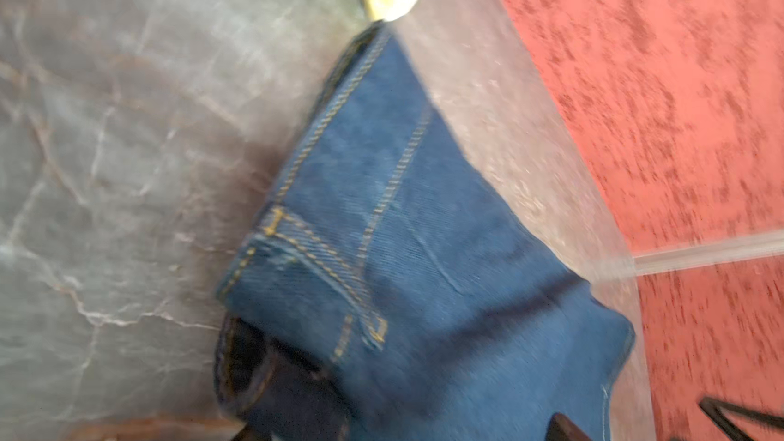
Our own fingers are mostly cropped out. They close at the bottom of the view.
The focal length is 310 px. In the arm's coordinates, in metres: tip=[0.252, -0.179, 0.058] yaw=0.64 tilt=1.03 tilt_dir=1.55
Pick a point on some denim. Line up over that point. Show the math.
Denim: at (413, 333)
Going straight down, the gripper lands at: (311, 413)
Gap right in the picture ≈ 0.037 m
Gap up in the picture ≈ 0.031 m
Picture right, in the arm's axes = (cos(yaw), sin(yaw)) = (cos(0.64), sin(0.64)) = (0.802, 0.597)
Picture up, in the arm's axes = (-sin(yaw), cos(yaw)) = (-0.597, 0.802)
Move = gap right * picture right + gap up * picture up = 0.037 * (0.802, 0.597) + 0.031 * (-0.597, 0.802) = (0.011, 0.047) m
Target = tip + move = (0.252, -0.179) + (0.011, 0.047) = (0.263, -0.132) m
Length of the move = sqrt(0.011^2 + 0.047^2) = 0.048 m
Already lined up (within 0.02 m)? 0.048 >= 0.02, so no
